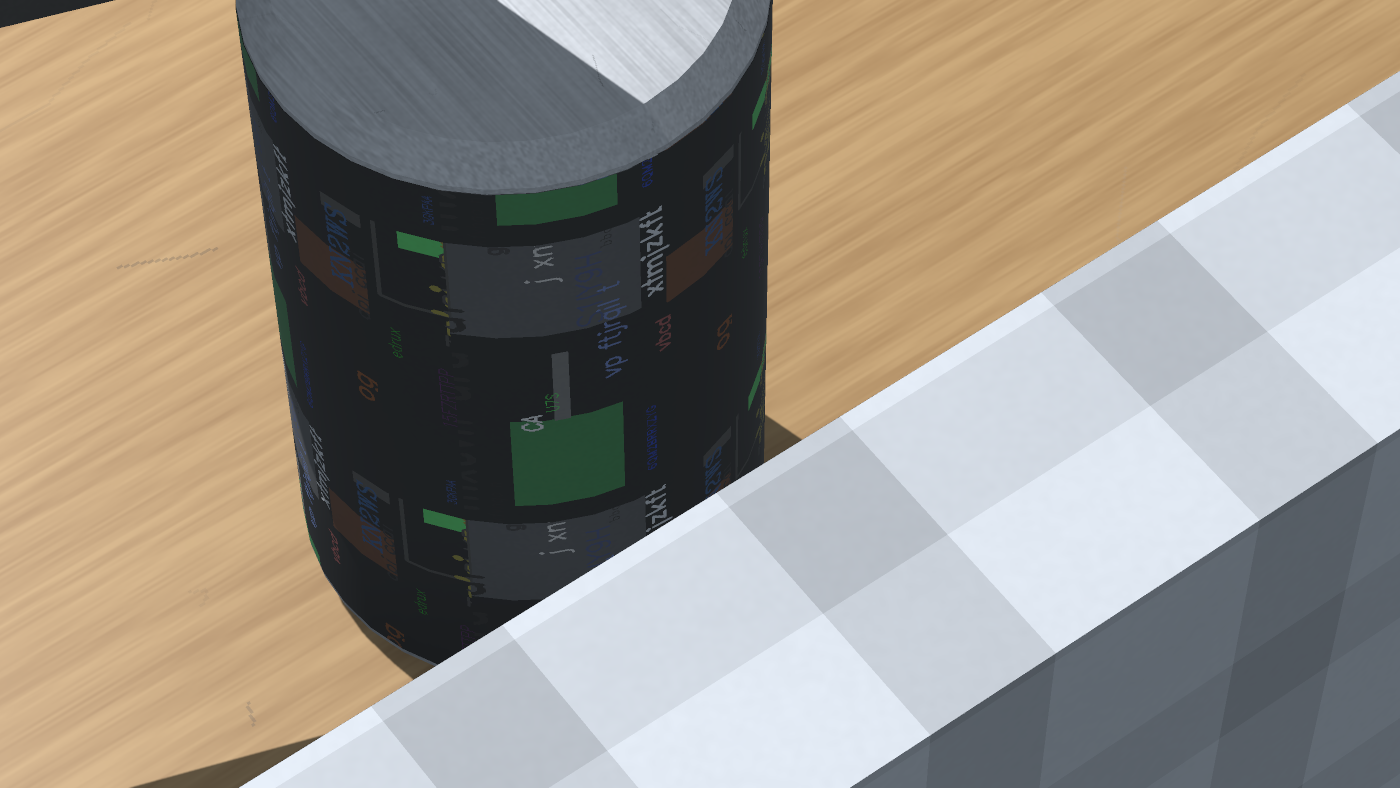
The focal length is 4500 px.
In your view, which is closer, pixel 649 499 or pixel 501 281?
pixel 501 281

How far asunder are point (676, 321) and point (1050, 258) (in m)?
0.12

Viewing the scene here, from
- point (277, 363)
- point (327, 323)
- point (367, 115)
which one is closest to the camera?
point (367, 115)

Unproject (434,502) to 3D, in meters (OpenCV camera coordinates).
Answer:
(-0.035, 0.014, 0.594)

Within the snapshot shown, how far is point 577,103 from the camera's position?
0.54m

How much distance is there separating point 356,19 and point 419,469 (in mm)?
71

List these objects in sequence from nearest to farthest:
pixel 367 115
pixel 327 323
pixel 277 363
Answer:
pixel 367 115 → pixel 327 323 → pixel 277 363

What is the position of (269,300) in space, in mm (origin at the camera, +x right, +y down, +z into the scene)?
(-64, -14, 671)

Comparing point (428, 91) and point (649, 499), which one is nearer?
point (428, 91)

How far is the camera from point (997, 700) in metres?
0.25

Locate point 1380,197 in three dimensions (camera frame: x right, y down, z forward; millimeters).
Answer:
(41, -12, 271)

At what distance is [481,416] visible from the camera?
0.57 metres

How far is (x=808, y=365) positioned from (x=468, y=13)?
5.27 inches

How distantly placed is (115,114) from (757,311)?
140 millimetres

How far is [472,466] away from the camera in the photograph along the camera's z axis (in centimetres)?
58.4

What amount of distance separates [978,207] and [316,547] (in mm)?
117

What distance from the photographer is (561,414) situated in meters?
0.57

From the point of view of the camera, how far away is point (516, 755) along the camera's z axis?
0.818ft

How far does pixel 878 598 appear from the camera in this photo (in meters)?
0.26

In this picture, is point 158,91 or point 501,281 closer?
point 501,281

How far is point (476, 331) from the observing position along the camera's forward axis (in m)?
0.56

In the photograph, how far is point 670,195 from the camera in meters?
0.55

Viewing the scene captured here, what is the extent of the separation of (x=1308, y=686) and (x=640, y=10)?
27.4 centimetres
